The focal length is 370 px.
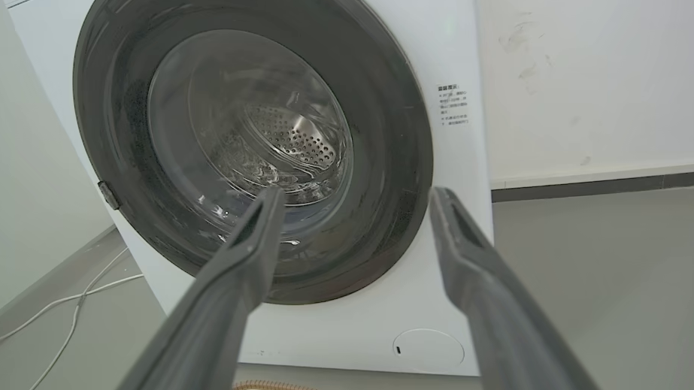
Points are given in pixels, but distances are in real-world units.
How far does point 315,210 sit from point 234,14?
288 mm

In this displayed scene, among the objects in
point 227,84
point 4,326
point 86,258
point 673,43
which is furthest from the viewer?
point 86,258

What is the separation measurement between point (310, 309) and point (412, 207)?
11.70 inches

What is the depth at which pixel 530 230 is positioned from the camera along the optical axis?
966mm

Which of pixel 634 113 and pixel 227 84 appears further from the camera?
pixel 634 113

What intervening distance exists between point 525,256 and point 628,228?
26.5 cm

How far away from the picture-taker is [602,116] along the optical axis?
91.8 cm

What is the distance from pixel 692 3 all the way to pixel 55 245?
6.137 ft

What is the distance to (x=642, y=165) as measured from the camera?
0.956 metres

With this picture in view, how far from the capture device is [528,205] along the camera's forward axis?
1062mm

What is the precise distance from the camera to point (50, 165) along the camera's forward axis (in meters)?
1.189

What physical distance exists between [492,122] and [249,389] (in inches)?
32.75

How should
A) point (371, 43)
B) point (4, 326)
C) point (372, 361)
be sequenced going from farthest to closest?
point (4, 326) → point (372, 361) → point (371, 43)

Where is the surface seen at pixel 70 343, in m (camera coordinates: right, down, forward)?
(-0.739, 0.398, 0.987)

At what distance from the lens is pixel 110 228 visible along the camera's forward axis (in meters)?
1.389

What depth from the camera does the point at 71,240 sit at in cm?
125.2

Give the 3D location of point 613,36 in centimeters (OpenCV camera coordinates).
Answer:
(62.3, -37.0, 82.9)

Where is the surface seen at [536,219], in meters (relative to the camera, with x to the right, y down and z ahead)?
(0.511, 0.067, 0.998)

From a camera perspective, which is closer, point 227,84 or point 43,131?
point 227,84

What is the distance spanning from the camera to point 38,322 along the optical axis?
1.100m

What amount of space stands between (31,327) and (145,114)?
99.9cm

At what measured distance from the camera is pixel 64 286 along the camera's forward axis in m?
1.221

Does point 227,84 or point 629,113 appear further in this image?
point 629,113
